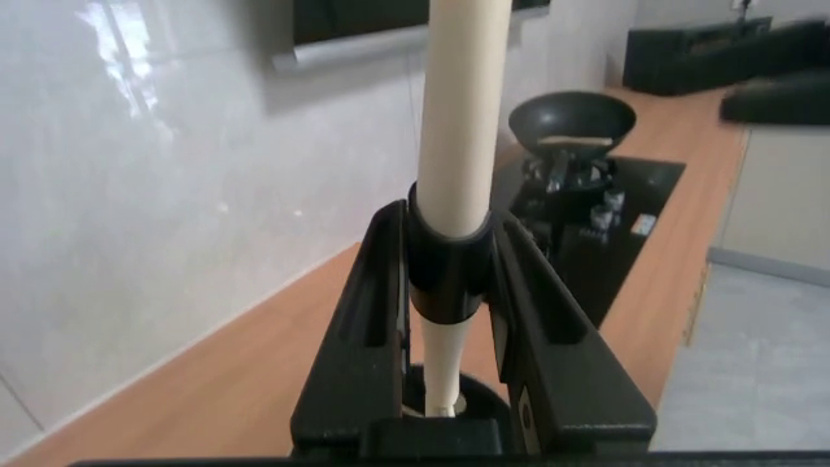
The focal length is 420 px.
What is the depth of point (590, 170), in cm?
94.0
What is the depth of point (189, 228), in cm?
63.0
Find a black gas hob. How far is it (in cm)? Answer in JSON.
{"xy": [592, 248], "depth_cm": 77.6}
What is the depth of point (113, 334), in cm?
58.3
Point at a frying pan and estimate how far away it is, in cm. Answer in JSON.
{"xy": [586, 121], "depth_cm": 110.2}
